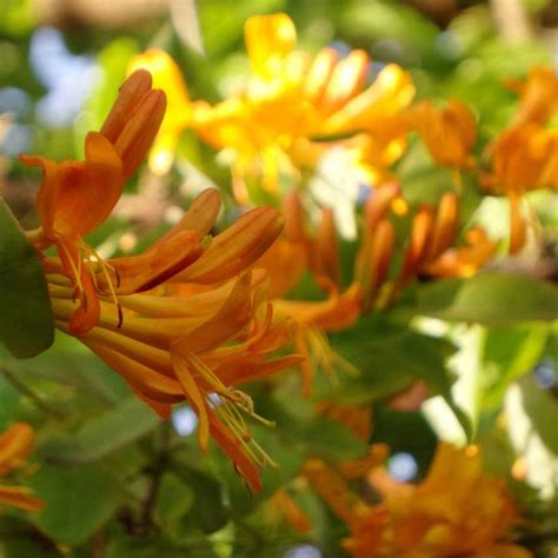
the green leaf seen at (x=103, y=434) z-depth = 11.8 in
